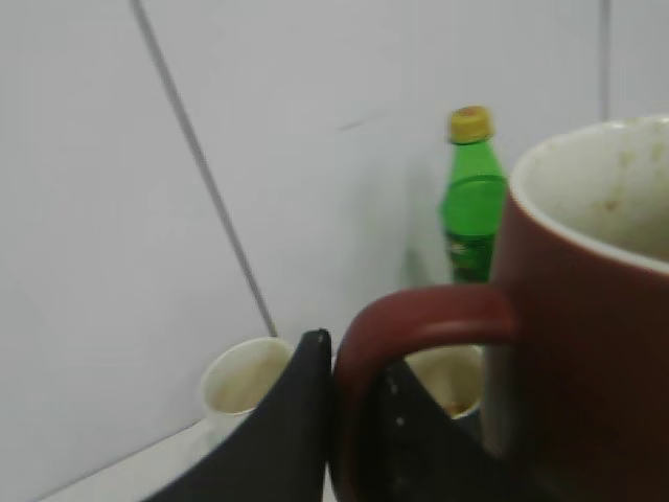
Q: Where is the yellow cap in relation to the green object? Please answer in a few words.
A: On top of the green bottle
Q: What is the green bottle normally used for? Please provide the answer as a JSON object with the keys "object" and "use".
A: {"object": "green bottle", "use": "holding liquid"}
Q: What's the range from the camera to the point at column 360, row 91?
A: 431 millimetres
Q: Is the point at column 626, row 86 in front of the red cup at pixel column 585, row 346, as seen from the camera?
A: No
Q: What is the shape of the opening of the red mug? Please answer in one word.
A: Round
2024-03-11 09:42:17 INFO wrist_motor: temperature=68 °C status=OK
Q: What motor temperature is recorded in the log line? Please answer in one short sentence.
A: The recorded motor temperature is 68 °C.
